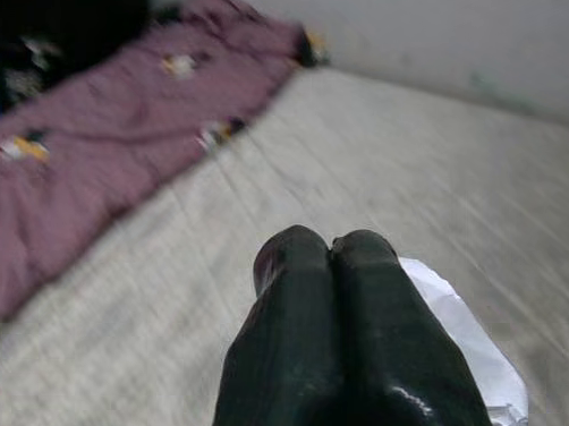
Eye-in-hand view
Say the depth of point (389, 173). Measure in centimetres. about 86.1 cm
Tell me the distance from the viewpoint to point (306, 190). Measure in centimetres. about 80.0 cm
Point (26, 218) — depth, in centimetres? about 65.8 cm
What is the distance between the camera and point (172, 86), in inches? about 39.9 in
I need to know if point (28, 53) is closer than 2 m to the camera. yes
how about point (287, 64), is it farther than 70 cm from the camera yes
